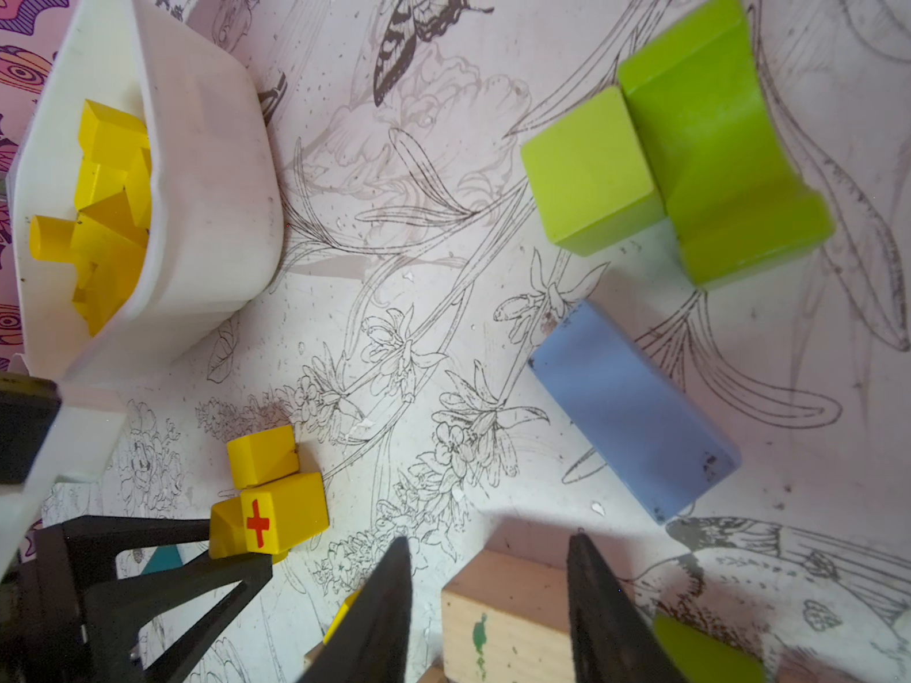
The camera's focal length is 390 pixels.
**Assuming x increases rightward, does the pale blue bar have a smaller x-coordinate than the image's centre pixel? Answer in JSON.**
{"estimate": "no"}

**Which side should I shove the pale blue bar from, right or left, so it slides out of the frame across the more distant side edge? Answer in JSON.**
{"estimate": "right"}

**Is the list [the lime green arch block seen at (x=723, y=149), the bare tan wooden block seen at (x=507, y=622)] already sorted by image x from largest to smallest, with x growing rightward? Answer in JSON.**
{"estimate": "yes"}

